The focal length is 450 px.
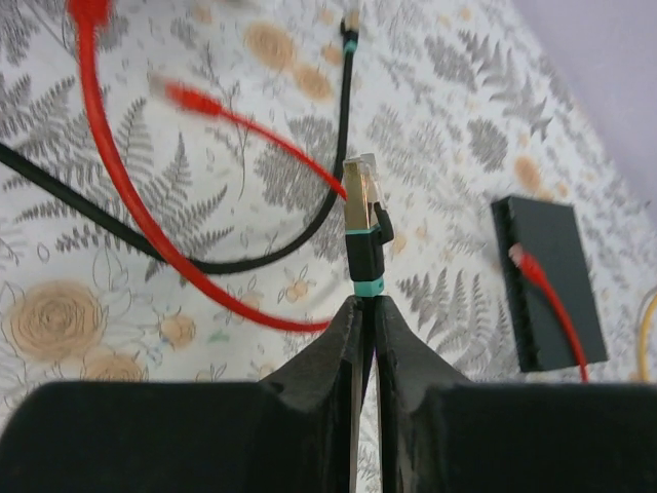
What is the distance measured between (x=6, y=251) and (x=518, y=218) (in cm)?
36.6

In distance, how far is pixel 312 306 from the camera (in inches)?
11.82

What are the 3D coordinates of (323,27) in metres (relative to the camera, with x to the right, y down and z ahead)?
(-0.003, -0.184, 0.376)

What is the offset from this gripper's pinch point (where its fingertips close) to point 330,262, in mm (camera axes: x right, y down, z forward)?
(-12, -9, 167)

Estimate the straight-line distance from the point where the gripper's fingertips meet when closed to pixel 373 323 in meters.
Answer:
0.025

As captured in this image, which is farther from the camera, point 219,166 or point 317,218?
point 317,218

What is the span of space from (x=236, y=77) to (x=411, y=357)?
11.23 inches

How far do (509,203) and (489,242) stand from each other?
40 millimetres

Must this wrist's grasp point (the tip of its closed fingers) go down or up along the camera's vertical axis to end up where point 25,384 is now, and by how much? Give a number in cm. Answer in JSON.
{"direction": "down", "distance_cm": 4.5}

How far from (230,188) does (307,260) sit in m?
0.069

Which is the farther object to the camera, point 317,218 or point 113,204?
point 317,218

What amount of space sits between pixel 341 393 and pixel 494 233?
1.212 ft

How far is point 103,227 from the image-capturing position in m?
0.255

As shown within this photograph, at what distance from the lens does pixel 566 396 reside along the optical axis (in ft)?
0.105

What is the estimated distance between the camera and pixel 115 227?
256mm

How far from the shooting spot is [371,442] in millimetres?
291

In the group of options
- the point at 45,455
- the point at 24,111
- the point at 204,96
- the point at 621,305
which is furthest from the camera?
the point at 621,305

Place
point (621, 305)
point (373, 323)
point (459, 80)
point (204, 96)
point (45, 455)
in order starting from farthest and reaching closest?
point (621, 305)
point (459, 80)
point (204, 96)
point (373, 323)
point (45, 455)

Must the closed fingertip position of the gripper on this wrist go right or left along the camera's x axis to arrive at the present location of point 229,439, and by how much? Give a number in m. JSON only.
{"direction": "left", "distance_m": 0.021}

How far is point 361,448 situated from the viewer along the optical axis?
28.6cm

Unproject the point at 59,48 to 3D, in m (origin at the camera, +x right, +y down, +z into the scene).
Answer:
(-0.155, -0.115, 0.272)

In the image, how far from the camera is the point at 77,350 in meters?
0.235

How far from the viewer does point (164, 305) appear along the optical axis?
0.259 metres

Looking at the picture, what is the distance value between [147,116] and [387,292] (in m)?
0.199

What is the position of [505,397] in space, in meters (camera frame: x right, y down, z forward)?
(0.013, 0.012, 0.032)

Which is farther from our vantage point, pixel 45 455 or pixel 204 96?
pixel 204 96

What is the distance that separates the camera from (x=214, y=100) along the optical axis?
30.9 cm
